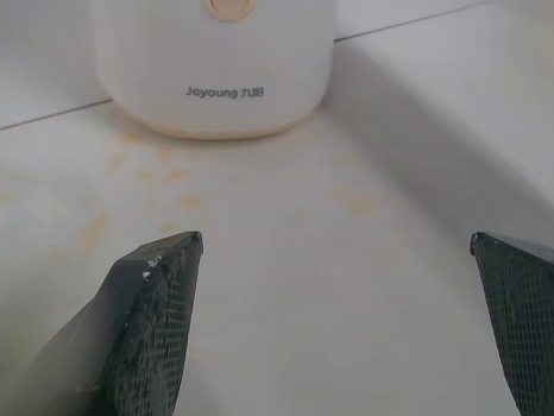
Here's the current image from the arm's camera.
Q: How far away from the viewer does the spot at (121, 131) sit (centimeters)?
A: 25 cm
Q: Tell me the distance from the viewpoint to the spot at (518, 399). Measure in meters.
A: 0.08 m
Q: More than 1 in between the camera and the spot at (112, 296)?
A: yes
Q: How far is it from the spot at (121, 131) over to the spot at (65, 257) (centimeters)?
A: 8 cm
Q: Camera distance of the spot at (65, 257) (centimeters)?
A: 19 cm
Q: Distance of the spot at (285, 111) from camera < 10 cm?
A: no
